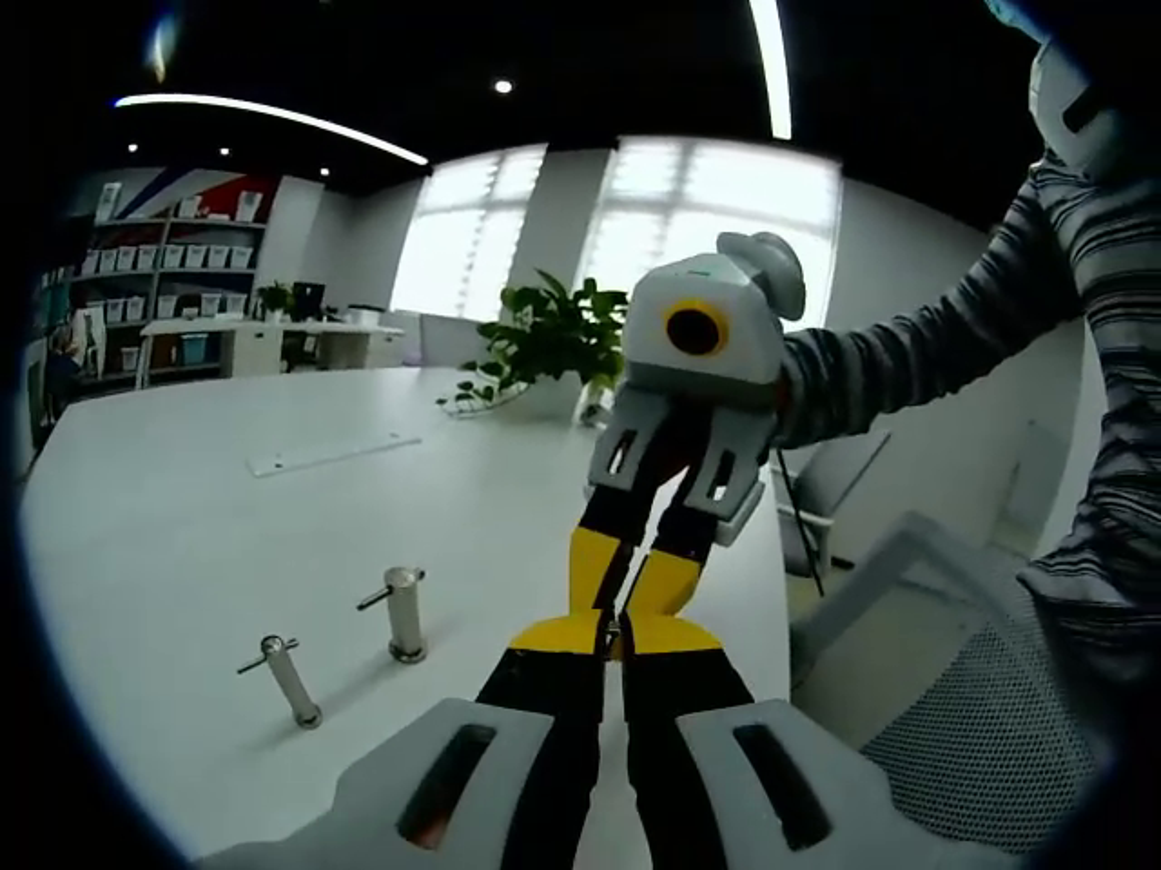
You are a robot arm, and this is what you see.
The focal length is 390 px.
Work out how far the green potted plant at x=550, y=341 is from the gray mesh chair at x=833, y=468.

~1.165 m

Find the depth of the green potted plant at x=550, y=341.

~0.866 m

